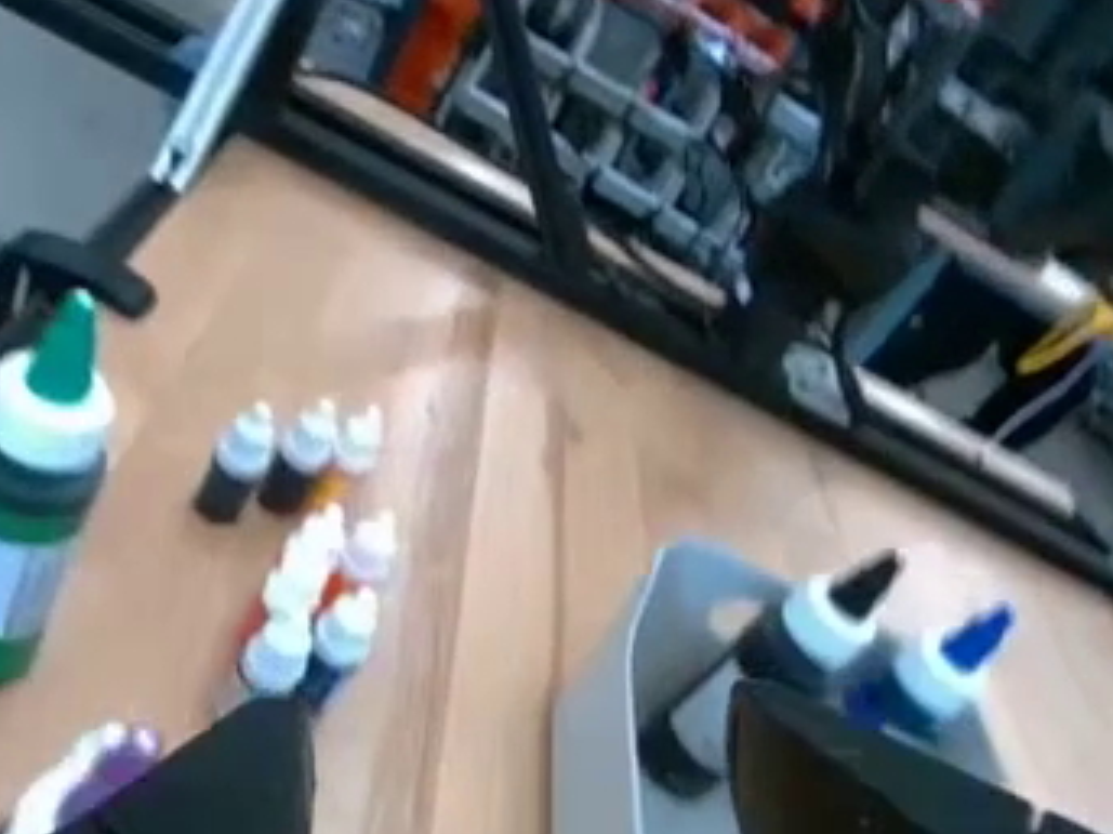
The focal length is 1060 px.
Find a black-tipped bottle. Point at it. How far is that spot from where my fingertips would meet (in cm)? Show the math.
Where the fingertips would meet: at (527, 726), depth ~ 10.9 cm
Black-tipped bottle: at (803, 644), depth ~ 34.2 cm
Ahead = object depth - fingertip depth = 34.2 - 10.9 = 23.3 cm
Right of the fingertips ~ 11.2 cm
Down from the fingertips ~ 1.3 cm
Distance = sqrt(ahead**2 + right**2 + down**2) = sqrt(23.3**2 + 11.2**2 + 1.3**2) = 25.9 cm
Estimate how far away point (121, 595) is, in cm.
33.8
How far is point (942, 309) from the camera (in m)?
2.493
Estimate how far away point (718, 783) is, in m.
0.386
